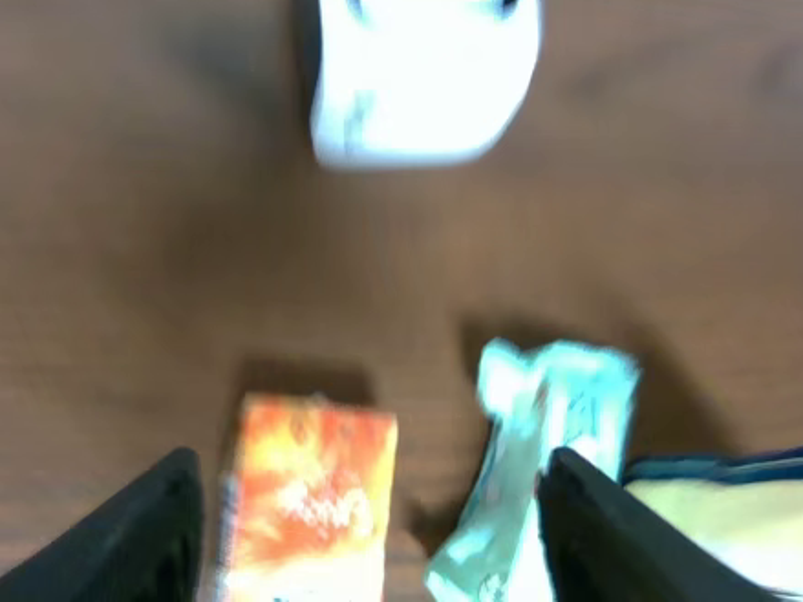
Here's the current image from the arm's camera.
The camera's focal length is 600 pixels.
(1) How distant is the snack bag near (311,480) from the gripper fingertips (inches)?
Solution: 4.0 in
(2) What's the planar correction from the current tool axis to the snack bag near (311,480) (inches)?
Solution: left: 0.7 in, then down: 2.8 in
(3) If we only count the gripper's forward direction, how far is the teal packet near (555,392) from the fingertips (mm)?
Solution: 106 mm
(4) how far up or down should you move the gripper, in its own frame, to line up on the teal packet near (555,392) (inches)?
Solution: down: 2.5 in
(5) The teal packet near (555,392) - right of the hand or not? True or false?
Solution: true
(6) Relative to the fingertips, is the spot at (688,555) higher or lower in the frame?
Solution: lower
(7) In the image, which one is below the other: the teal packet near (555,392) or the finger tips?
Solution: the finger tips
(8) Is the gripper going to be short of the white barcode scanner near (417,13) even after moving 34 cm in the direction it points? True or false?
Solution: false
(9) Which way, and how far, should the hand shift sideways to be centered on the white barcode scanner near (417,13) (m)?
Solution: right: 0.019 m
